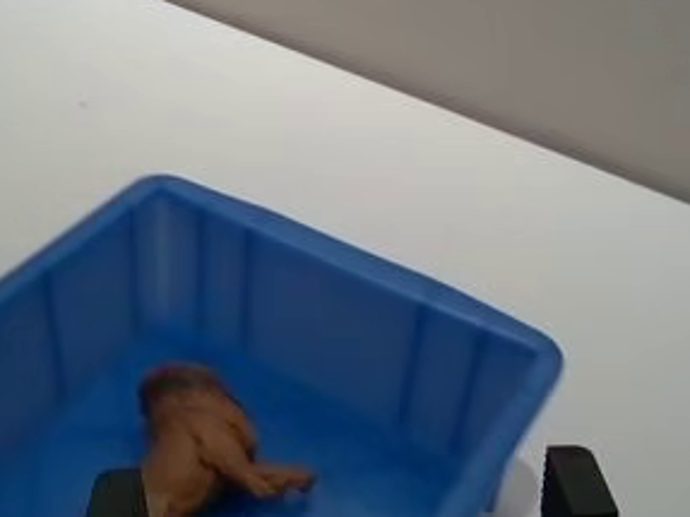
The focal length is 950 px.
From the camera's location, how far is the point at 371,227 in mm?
487

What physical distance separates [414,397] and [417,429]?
0.015 m

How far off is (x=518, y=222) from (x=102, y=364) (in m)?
0.232

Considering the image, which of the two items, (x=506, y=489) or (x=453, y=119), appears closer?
(x=506, y=489)

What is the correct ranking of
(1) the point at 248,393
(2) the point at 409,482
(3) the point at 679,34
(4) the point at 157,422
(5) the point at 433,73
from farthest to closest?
(5) the point at 433,73, (3) the point at 679,34, (1) the point at 248,393, (2) the point at 409,482, (4) the point at 157,422

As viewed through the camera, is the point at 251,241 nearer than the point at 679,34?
Yes

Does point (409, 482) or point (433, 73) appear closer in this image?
point (409, 482)

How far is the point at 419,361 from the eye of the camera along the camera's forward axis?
1.154ft

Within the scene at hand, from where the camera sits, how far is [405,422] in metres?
0.371

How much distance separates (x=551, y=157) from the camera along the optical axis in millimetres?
551

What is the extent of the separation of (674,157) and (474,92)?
0.123 metres

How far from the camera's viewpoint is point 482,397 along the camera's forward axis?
345mm

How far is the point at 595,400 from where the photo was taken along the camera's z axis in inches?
16.04

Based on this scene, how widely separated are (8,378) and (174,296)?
88mm

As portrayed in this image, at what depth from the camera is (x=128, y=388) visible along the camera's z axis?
1.235 ft

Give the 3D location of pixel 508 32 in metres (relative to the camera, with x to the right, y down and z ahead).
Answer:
(0.094, -0.130, 0.545)

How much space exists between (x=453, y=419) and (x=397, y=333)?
0.040 meters

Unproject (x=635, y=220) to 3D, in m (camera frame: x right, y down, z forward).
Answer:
(0.155, -0.021, 0.511)

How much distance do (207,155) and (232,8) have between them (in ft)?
0.548

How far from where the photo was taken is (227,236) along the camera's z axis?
367mm

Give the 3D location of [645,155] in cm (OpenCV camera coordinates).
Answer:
(17.0, -5.9, 53.9)

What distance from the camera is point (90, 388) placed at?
1.222 feet

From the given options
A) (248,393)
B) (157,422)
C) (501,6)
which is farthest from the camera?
(501,6)
